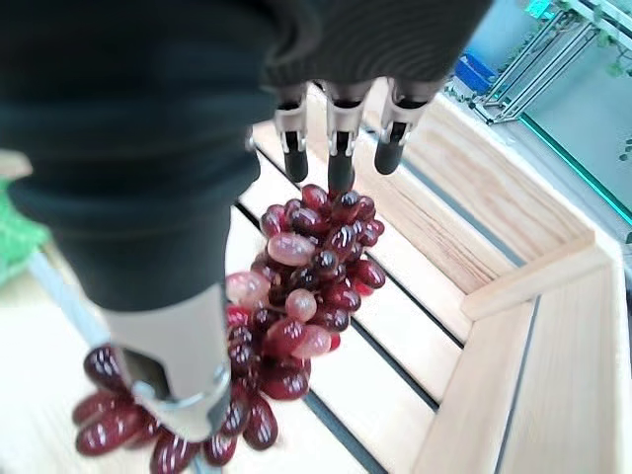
(1) What's the camera depth reading for the point at (308, 217), in centimeters? Round it. Digits only.
Solution: 23
(2) How far away does the point at (116, 355) sit from the point where this was shot, in centimeters? Round it. Digits only.
Solution: 16
(3) In this image, is the point at (70, 200) over 6 cm away from the camera?
Solution: No.
(4) In terms of distance from the camera, by what margin does the point at (535, 199) exceed the point at (185, 205), in centimeters? Round it. Digits only.
Solution: 21
(5) How do the point at (130, 457) and the point at (57, 87) compare, which is closer to the camera?
Solution: point at (57, 87)
